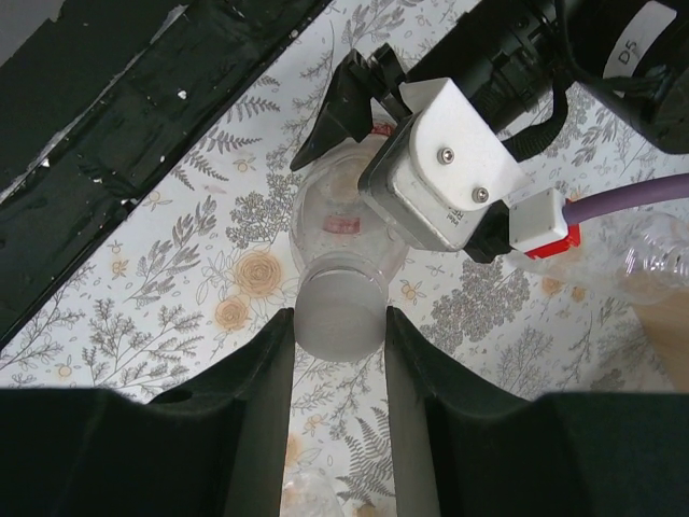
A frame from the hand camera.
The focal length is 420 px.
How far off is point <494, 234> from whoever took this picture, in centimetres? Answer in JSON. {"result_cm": 15.8}
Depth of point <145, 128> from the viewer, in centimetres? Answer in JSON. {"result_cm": 32.7}
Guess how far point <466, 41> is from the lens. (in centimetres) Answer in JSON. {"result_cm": 19.8}
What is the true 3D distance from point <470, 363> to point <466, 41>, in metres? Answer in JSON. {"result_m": 0.330}
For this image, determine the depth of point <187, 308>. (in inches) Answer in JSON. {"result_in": 14.0}
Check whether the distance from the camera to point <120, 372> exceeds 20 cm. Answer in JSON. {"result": true}
